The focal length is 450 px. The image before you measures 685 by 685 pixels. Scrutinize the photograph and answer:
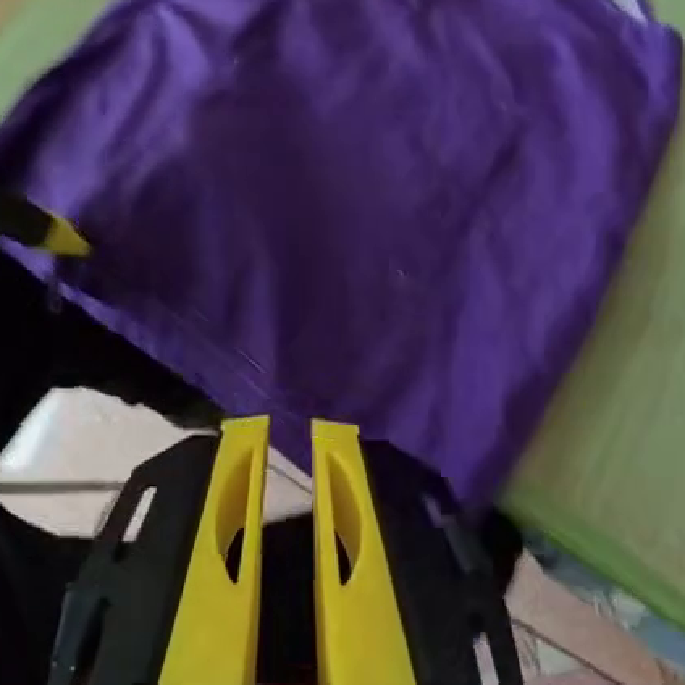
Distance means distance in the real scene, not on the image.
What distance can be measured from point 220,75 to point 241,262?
6.52 inches

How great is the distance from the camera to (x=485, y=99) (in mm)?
282

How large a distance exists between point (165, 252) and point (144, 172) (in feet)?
0.239

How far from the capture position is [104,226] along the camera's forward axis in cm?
28.1

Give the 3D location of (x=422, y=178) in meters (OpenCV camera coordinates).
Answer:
(0.050, -0.101, 0.273)

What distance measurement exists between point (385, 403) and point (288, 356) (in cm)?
5.8

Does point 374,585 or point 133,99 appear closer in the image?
point 374,585

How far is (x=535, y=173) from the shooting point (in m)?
0.260

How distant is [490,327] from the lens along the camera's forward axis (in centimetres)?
23.7

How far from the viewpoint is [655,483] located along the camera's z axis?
211 mm

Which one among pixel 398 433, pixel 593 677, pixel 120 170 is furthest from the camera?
pixel 593 677

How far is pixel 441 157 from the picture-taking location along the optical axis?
0.903 feet

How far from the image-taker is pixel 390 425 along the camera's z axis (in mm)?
228

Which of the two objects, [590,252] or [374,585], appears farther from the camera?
[590,252]

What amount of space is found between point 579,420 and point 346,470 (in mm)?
183

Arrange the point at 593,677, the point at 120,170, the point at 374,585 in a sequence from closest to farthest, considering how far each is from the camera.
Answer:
the point at 374,585, the point at 120,170, the point at 593,677

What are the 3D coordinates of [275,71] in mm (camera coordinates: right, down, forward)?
(-43, -200, 304)

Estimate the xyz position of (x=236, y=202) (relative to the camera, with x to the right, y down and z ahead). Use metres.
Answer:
(-0.064, -0.089, 0.275)

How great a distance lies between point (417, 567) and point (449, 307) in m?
0.186

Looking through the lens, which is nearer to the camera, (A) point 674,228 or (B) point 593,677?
(A) point 674,228

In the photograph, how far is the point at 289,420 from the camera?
9.15 inches

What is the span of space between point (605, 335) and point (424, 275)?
0.109 m

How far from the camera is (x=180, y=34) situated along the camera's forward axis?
13.45 inches
